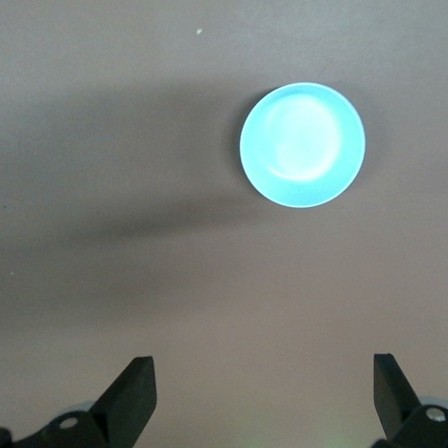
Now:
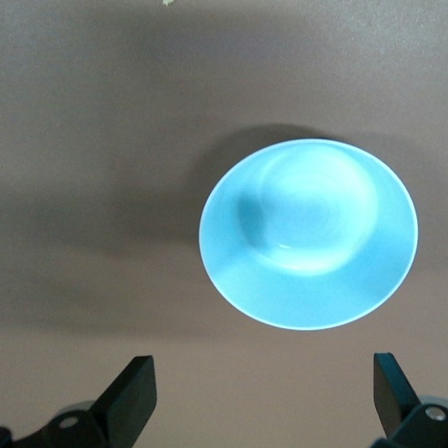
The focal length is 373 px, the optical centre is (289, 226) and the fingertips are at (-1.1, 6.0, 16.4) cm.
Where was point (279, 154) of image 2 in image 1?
[278, 103]
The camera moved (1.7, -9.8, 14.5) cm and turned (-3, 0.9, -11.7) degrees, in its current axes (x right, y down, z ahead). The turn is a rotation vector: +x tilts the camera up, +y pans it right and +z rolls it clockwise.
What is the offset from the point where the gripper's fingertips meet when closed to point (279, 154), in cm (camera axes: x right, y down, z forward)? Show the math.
In image 1: (278, 103)
Lens distortion: small
Without the rotation = (278, 103) rotated by (3, -0.9, 11.7) degrees = (300, 81)
Disparity in y = 81 − 154 = -73 px
Pixels from centre = 81 − 226 = -145 px
Depth = (focal length × move down − pixels from centre × move ahead) ÷ disparity = (373 × (-9.8) − (-145) × 14.5) ÷ (-73) = (-3655.4 − (-2102.5)) ÷ (-73) = -1552.9 ÷ (-73) = 21.3 cm
Right of the camera = (x − centre x) × depth ÷ focal length = (279 − 289) × 21.3 ÷ 373 = -0.6 cm
Down from the camera = (y − centre y) × depth ÷ focal length = (154 − 226) × 21.3 ÷ 373 = -4.1 cm
From the fingertips = (right, down, depth) − fingertips = (-0.6, -4.1, 21.3) − (-1.1, 6.0, 16.4) = (0.5, -10.1, 4.9) cm
Between the fingers? no
